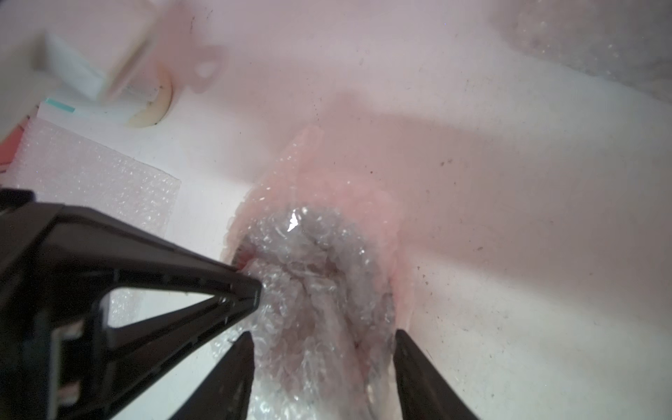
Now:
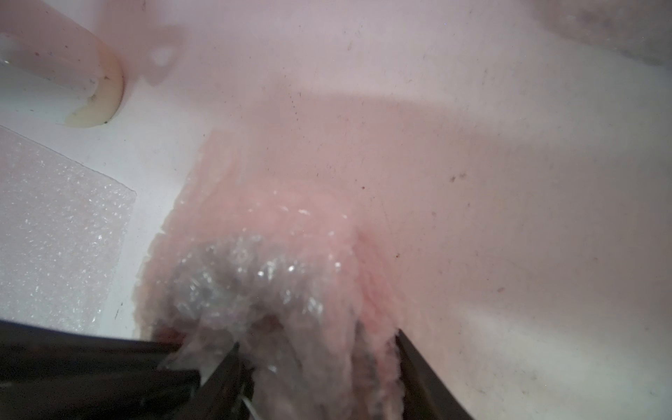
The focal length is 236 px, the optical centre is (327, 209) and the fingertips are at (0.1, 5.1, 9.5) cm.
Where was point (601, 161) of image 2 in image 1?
[554, 148]
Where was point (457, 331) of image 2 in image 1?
[446, 283]
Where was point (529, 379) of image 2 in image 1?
[502, 317]
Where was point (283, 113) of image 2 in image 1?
[307, 115]
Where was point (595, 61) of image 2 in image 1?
[549, 72]
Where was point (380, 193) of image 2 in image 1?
[385, 176]
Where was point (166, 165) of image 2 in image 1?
[207, 158]
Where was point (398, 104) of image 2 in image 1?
[399, 106]
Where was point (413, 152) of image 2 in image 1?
[411, 143]
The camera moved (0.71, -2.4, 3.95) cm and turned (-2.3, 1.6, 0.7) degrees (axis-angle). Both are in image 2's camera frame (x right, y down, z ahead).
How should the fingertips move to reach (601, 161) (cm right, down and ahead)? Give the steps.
In image 1: (554, 148)
Lens distortion: small
Corrected for the turn = (554, 148) rotated by (2.3, -1.6, -0.7) degrees = (543, 137)
Parallax in x = 543 - 601 = -58 px
Pixels from centre = 543 - 327 = 216 px
Depth = (focal length × move right - pixels from centre × move ahead) / parallax = (236 × 0.71 - 216 × 3.95) / (-58) = (167.56 - 853.2) / (-58) = -685.64 / (-58) = 11.8 cm
Right of the camera = (x - centre x) × depth / focal length = (601 - 327) × 11.8 / 236 = 13.7 cm
Down from the camera = (y - centre y) × depth / focal length = (161 - 209) × 11.8 / 236 = -2.4 cm
From the fingertips = (right, down, depth) - fingertips = (13.7, -2.4, 11.8) - (0.1, 5.1, 9.5) = (13.6, -7.5, 2.3) cm
Would the fingertips close on that exact spot? no
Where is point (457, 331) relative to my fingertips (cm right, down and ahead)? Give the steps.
In image 1: (446, 283)
Lens distortion: small
Corrected for the turn = (446, 283) rotated by (2.3, -1.6, -0.7) degrees = (437, 270)
Parallax in y = 270 - 331 = -61 px
Pixels from centre = 270 - 209 = 61 px
Depth = (focal length × move down - pixels from centre × move ahead) / parallax = (236 × (-2.4) - 61 × 3.95) / (-61) = (-566.4 - 240.95) / (-61) = -807.35 / (-61) = 13.2 cm
Right of the camera ≈ 7.3 cm
Down from the camera ≈ 6.4 cm
From the fingertips = (right, down, depth) - fingertips = (7.3, 6.4, 13.2) - (0.1, 5.1, 9.5) = (7.2, 1.3, 3.7) cm
Would the fingertips close on that exact spot? no
